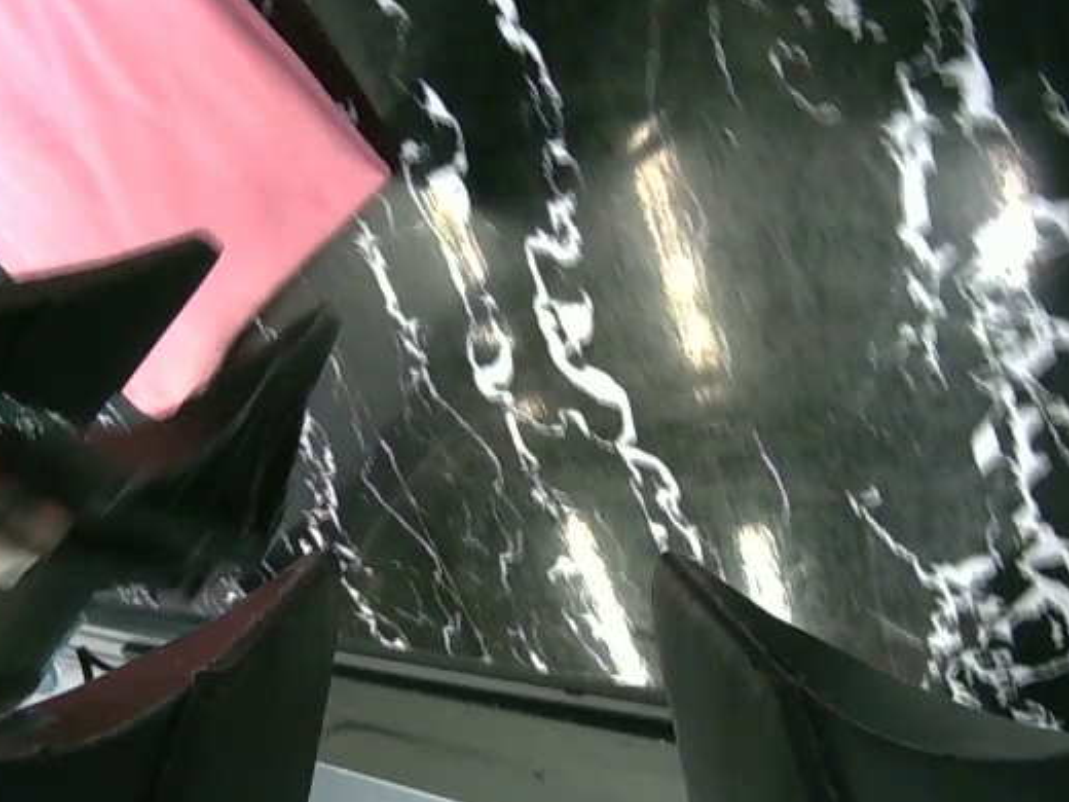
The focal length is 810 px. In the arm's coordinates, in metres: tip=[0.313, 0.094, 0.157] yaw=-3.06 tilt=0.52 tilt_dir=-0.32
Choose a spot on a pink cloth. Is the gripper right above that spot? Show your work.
Pink cloth: pixel (95, 112)
Going straight down, the gripper lands at: (718, 265)
Gap right in the picture: about -0.240 m
Gap up in the picture: about 0.025 m
Picture right, in the arm's axes = (cos(yaw), sin(yaw)) = (cos(-3.06), sin(-3.06)) = (-0.997, -0.082)
Picture up, in the arm's axes = (-sin(yaw), cos(yaw)) = (0.082, -0.997)
Move = gap right * picture right + gap up * picture up = -0.240 * (-0.997, -0.082) + 0.025 * (0.082, -0.997) = (0.241, -0.005) m
New position = tip + move = (0.313, 0.094) + (0.241, -0.005) = (0.554, 0.089) m
Distance to move = sqrt(0.241^2 + (-0.005)^2) = 0.241 m
Lined up (within 0.02 m)? 0.241 >= 0.02, so no
